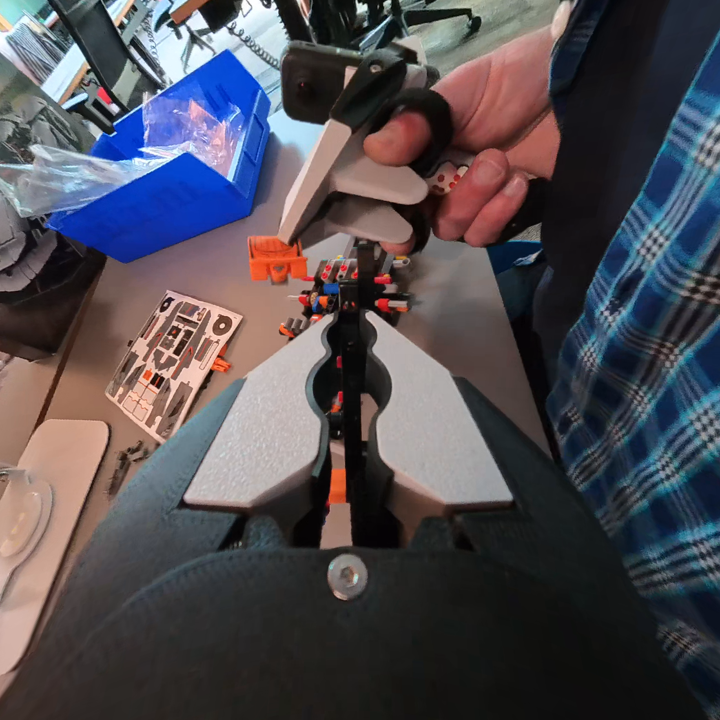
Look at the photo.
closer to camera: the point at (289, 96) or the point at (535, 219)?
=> Looks like the point at (535, 219).
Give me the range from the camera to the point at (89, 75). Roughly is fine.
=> Around 1.97 m.
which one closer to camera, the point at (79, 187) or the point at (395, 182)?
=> the point at (395, 182)
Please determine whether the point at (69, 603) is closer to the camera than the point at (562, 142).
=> yes
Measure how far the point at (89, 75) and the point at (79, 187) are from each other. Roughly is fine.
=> It comes to 2.65 m.
